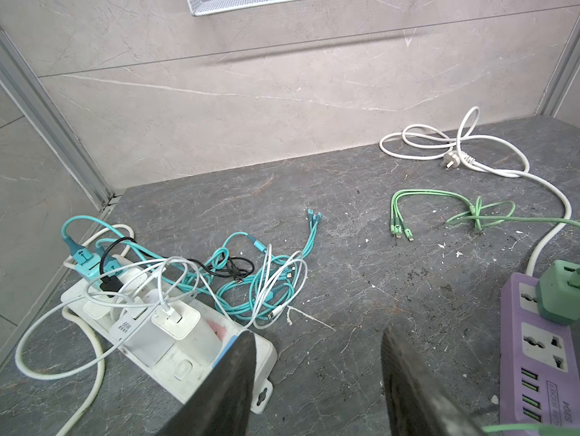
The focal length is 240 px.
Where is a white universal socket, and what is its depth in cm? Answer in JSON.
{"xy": [542, 346], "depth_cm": 23.9}
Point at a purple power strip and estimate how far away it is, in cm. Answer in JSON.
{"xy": [547, 397], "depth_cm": 20.7}
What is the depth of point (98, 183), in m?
0.563
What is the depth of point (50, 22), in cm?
41.7
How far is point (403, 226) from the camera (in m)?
0.403
